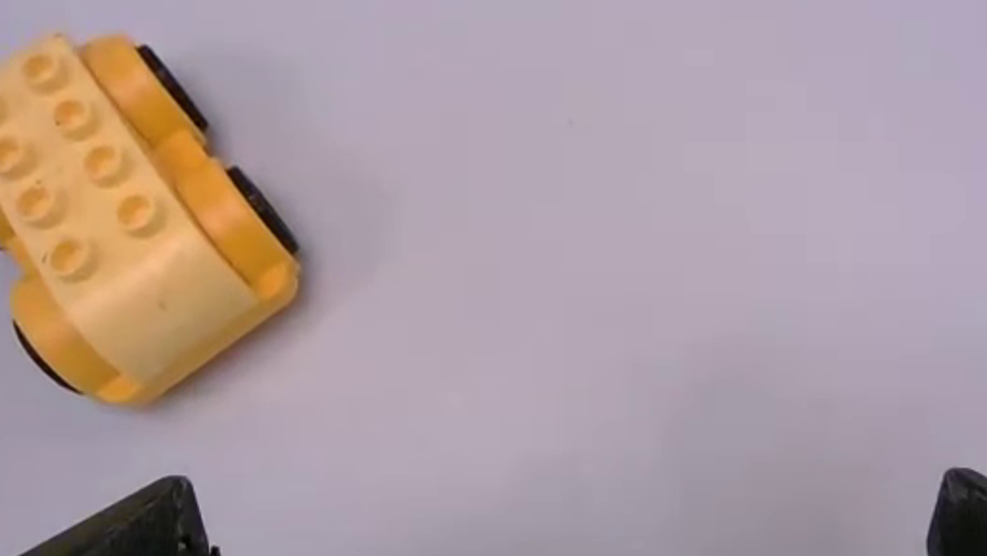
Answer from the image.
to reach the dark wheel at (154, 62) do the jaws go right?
Nope
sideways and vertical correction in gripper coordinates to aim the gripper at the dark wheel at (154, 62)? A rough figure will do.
Left 11 cm / up 3 cm.
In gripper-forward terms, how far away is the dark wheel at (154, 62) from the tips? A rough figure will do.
About 12 cm.
